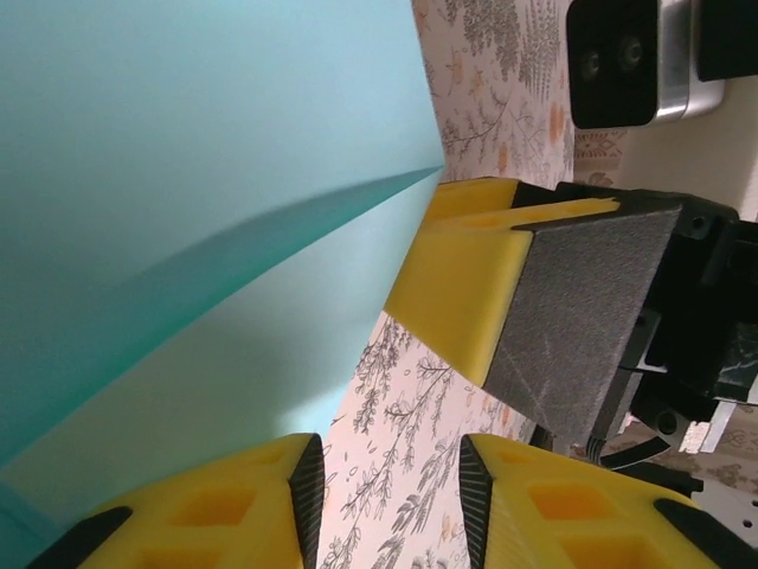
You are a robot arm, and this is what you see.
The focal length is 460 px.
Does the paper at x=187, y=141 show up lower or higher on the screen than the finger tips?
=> higher
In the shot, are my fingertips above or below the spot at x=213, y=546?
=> above
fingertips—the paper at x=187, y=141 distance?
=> roughly 6.9 cm
